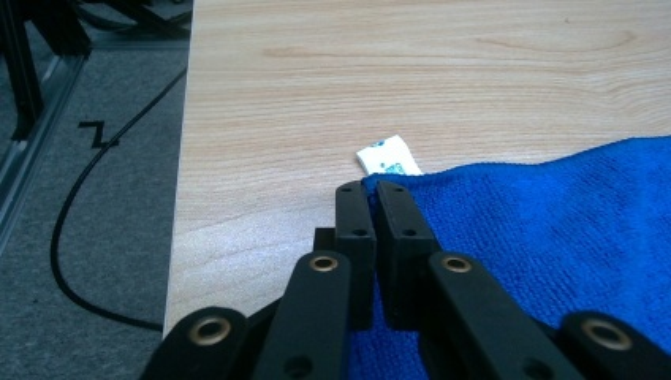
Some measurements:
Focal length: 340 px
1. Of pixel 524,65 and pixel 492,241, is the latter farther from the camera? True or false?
false
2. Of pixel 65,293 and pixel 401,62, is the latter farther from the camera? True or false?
false
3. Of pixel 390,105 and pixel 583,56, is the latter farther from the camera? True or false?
true
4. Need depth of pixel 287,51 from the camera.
approximately 17.8 centimetres
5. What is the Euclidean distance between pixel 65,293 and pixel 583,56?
approximately 90.8 centimetres
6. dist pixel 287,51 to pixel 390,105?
approximately 6.2 centimetres
